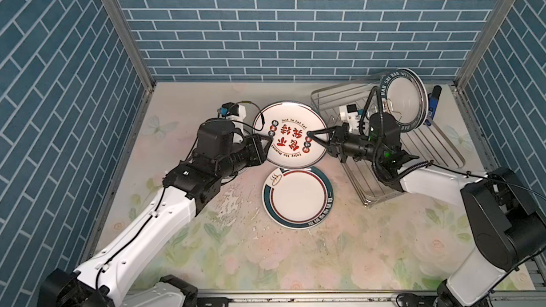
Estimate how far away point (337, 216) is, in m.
0.911
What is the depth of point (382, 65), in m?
1.224
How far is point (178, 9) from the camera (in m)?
1.032
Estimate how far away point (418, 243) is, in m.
0.866
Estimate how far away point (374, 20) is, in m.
1.065
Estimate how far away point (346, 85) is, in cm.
108.4
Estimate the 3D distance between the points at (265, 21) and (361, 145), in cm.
53.7
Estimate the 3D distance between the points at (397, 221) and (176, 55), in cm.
90.8
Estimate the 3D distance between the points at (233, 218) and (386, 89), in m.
0.634
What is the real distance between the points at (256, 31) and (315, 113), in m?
0.398
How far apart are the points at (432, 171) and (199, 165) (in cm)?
43.7
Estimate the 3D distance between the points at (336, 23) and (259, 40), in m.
0.269
